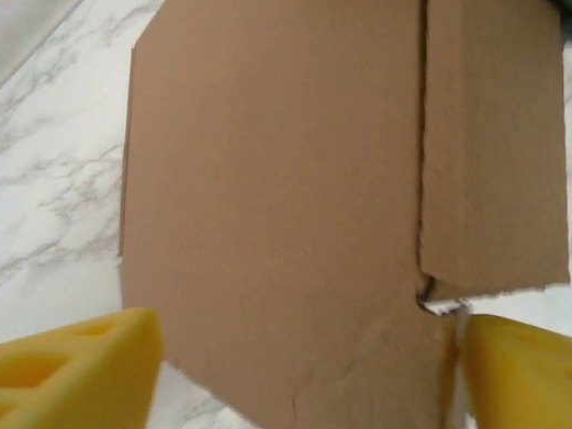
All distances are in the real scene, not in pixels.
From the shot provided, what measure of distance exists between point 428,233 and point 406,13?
0.05 m

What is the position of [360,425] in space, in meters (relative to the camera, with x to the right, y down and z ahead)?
(0.017, 0.049, 0.100)

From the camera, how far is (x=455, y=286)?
3.18 inches

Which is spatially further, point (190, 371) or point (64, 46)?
point (64, 46)

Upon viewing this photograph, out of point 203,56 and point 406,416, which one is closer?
point 406,416

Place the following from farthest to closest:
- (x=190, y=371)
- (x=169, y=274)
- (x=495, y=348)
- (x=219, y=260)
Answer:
(x=169, y=274) > (x=190, y=371) > (x=219, y=260) > (x=495, y=348)

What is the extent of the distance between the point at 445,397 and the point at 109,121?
1.529ft

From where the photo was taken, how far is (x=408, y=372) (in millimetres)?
89

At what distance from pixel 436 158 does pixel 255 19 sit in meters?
0.10

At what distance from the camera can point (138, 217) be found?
276 millimetres

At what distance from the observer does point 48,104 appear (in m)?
0.51

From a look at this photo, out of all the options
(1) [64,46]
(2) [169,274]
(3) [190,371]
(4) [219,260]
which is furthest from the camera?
(1) [64,46]

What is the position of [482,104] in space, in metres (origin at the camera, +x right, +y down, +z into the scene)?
(0.038, -0.021, 0.080)

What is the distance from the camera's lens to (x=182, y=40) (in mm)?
220

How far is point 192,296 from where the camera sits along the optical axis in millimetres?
189

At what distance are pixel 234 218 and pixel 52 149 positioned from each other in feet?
1.38

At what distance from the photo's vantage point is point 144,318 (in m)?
0.09

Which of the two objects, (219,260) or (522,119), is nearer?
(522,119)

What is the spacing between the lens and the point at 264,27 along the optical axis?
0.15 meters

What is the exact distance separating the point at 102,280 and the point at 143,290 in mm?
197

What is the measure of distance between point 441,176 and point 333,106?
0.137 ft

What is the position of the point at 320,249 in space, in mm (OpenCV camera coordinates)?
(9, 9, 114)

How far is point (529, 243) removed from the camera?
0.09 metres
